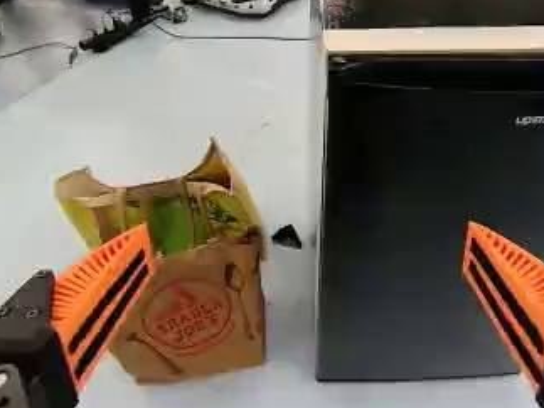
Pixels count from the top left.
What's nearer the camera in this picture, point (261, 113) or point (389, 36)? point (389, 36)
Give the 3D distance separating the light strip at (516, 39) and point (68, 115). ~1671 millimetres
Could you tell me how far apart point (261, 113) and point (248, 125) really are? ~84 millimetres
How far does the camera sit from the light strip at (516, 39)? ~368 millimetres
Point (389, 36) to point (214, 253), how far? ~551 millimetres
